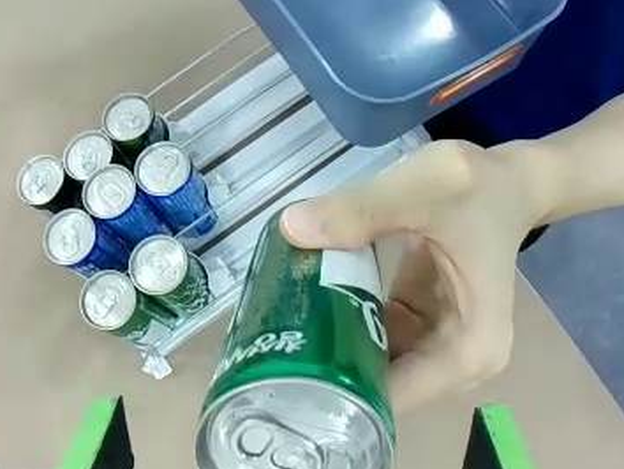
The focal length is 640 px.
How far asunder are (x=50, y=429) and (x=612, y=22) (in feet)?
2.292

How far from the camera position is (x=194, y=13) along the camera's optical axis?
30.25 inches

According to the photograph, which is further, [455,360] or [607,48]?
[607,48]

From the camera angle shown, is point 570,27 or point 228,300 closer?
point 570,27

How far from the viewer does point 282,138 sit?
27.63 inches

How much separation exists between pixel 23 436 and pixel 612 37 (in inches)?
28.63

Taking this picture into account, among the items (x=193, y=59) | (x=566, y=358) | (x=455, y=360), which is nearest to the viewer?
(x=455, y=360)

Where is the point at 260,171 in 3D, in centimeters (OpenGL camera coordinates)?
(-5.7, 6.9, -69.1)

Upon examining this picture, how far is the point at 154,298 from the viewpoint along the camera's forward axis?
56.1cm

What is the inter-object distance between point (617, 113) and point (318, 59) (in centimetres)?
19.1

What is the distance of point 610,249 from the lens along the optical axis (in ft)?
5.148

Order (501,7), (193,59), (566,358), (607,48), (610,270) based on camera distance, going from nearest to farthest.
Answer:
1. (501,7)
2. (607,48)
3. (566,358)
4. (193,59)
5. (610,270)

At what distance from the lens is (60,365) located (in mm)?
648

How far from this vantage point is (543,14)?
0.455 m

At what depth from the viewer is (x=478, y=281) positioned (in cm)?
24.6

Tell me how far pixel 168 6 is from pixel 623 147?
630 mm

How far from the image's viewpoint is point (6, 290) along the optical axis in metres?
0.677

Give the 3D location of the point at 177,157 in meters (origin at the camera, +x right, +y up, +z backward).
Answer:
(-0.120, 0.069, -0.555)

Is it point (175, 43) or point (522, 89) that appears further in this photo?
point (175, 43)

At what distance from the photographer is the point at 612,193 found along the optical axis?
323 millimetres

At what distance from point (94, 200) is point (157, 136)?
4.16 inches

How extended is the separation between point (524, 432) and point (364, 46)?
405 mm

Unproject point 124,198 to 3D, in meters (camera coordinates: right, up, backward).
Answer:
(-0.166, 0.032, -0.545)
